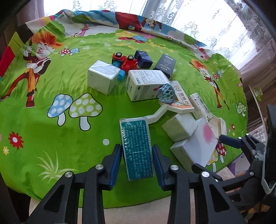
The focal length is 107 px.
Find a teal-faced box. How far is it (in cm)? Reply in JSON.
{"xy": [136, 145], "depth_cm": 10.8}
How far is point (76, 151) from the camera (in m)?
0.133
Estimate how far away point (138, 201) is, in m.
0.127
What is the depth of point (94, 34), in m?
0.265
